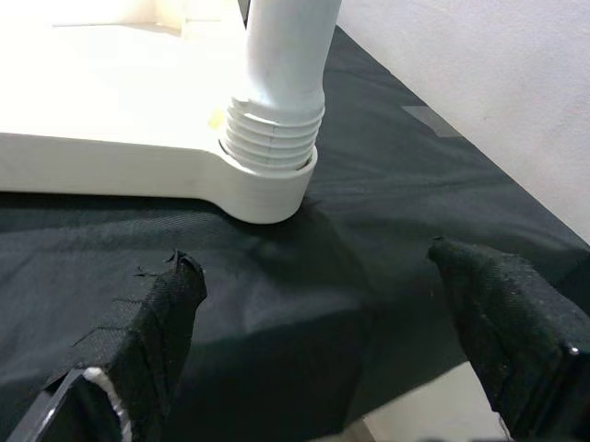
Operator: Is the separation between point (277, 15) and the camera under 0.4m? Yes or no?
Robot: yes
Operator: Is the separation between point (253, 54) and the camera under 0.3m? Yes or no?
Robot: yes
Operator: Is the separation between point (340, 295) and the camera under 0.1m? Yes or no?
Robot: no
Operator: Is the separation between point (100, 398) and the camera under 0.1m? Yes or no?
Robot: yes
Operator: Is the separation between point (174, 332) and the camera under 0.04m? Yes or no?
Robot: no
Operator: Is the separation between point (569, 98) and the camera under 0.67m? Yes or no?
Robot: yes
